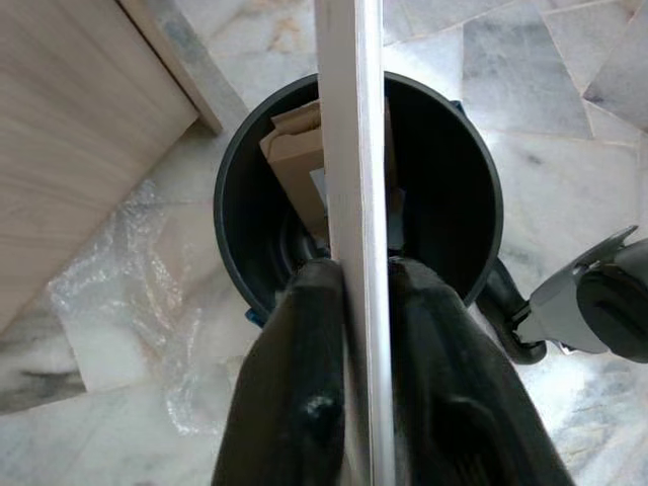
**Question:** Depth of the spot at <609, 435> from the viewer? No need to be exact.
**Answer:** Approximately 0.65m

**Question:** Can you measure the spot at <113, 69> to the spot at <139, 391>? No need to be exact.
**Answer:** Approximately 0.50m

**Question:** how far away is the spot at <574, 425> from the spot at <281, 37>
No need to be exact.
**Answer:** Approximately 0.80m

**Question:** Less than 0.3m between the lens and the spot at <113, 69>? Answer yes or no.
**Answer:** No

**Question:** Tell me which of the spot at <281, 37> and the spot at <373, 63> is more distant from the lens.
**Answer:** The spot at <281, 37>

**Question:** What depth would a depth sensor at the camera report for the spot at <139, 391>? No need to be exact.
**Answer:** Approximately 0.68m

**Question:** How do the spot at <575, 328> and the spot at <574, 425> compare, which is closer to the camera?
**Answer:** The spot at <575, 328>

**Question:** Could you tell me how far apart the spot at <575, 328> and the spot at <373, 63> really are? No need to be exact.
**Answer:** Approximately 0.45m

